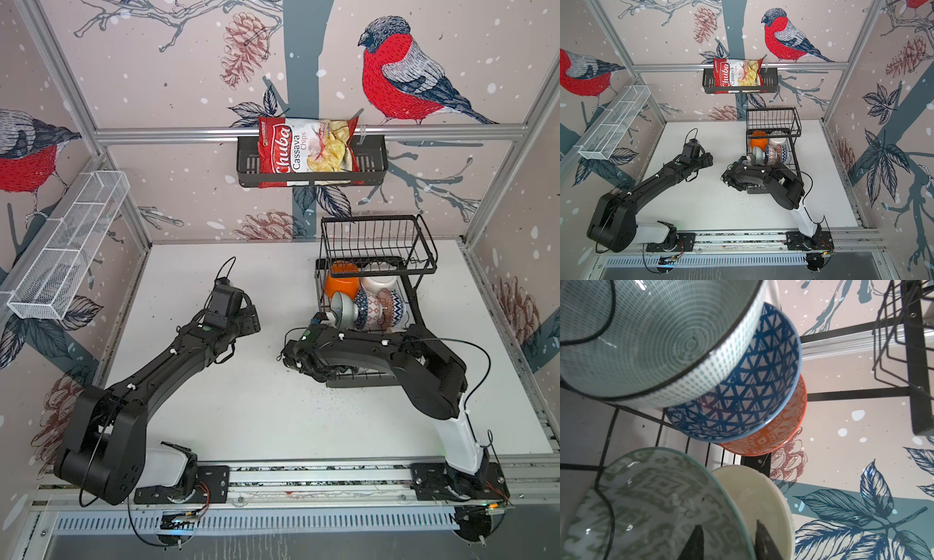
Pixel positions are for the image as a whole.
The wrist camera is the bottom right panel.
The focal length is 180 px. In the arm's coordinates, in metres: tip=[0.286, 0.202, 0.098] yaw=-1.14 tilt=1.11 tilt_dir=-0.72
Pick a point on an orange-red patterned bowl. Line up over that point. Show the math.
Orange-red patterned bowl: pixel (778, 434)
Spot straight below the gripper: (625, 496)
Error right in the picture ≈ 0.106 m
Error up in the picture ≈ 0.042 m
Picture right, in the arm's axes = (cos(yaw), sin(yaw)) = (cos(-1.14), sin(-1.14)) = (0.418, -0.909)
Picture up, in the arm's axes = (-sin(yaw), cos(yaw)) = (0.909, 0.418)
Move = error right × picture right + error up × picture up = 0.106 × (0.418, -0.909) + 0.042 × (0.909, 0.418) = (0.082, -0.079) m
Goal = tip + move = (0.286, 0.202) + (0.082, -0.079) = (0.368, 0.123) m
Distance to move = √(0.082² + (-0.079)²) = 0.114 m
Lined up already (within 0.02 m)? 0.114 ≥ 0.02, so no
